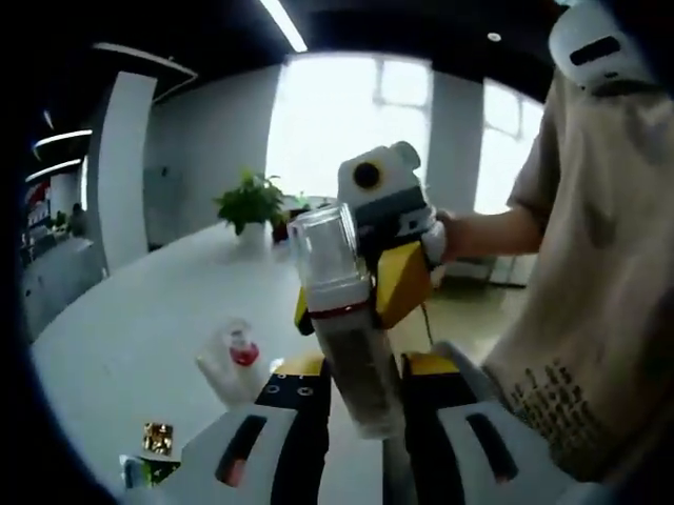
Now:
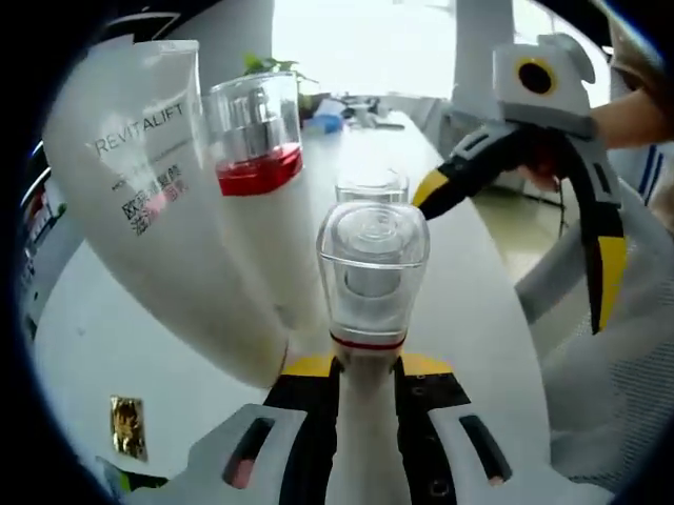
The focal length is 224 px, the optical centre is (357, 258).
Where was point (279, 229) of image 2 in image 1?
[252, 373]
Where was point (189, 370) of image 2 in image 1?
[204, 414]
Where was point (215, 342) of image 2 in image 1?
[233, 403]
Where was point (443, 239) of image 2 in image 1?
hidden
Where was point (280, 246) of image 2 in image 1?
[252, 377]
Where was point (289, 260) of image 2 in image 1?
[255, 381]
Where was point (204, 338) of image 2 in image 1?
[231, 401]
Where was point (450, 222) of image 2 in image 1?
hidden
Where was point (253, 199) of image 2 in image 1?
[244, 366]
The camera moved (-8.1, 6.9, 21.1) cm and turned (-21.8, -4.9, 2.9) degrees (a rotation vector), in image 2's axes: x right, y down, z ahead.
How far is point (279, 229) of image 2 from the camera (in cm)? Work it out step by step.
In image 1: (252, 373)
Lens distortion: too large to triangulate
Depth ≈ 9.2 cm
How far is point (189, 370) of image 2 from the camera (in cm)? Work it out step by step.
In image 1: (204, 414)
Lens distortion: too large to triangulate
Depth ≈ 12.7 cm
